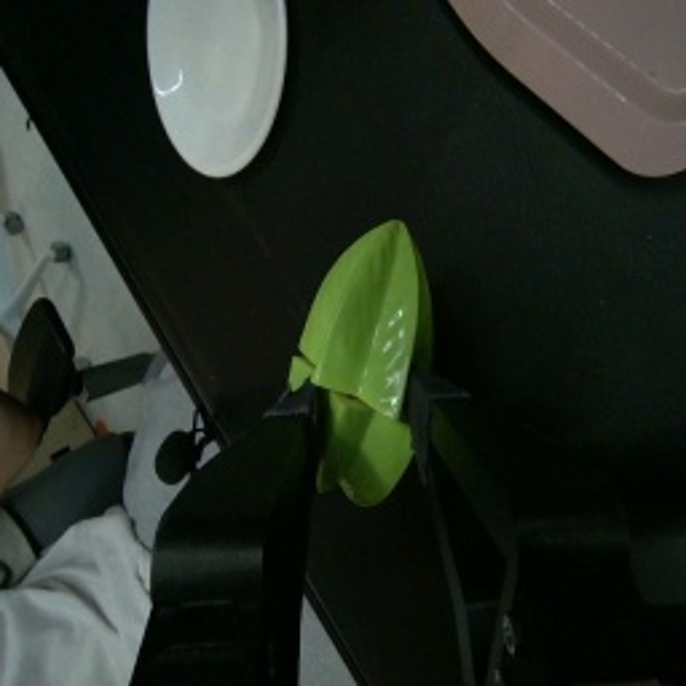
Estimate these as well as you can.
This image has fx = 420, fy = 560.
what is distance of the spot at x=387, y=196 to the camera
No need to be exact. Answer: 20 cm.
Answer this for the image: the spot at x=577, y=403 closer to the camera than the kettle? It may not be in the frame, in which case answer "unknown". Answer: unknown
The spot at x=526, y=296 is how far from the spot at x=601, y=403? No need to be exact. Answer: 4 cm.
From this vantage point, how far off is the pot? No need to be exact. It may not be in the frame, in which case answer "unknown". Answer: unknown
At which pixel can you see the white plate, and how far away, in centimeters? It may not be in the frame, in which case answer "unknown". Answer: x=215, y=76, 24 cm
